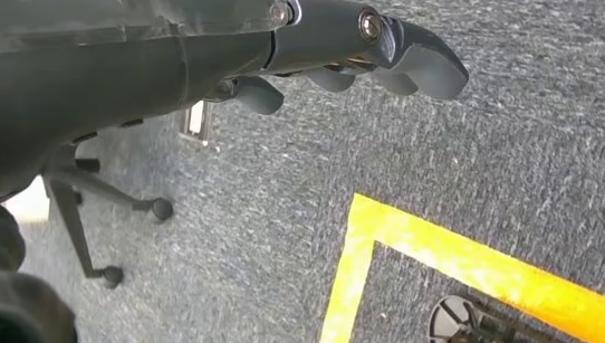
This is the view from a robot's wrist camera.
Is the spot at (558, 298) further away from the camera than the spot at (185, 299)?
no

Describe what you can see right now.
A dark robotic hand reaches over a grey carpet with a yellow right-angled marking, with the dark legs of some furniture at the left and part of a round, spoked object at the bottom.

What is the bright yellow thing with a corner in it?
Tape marking on the floor

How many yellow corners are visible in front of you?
There is one yellow corner.

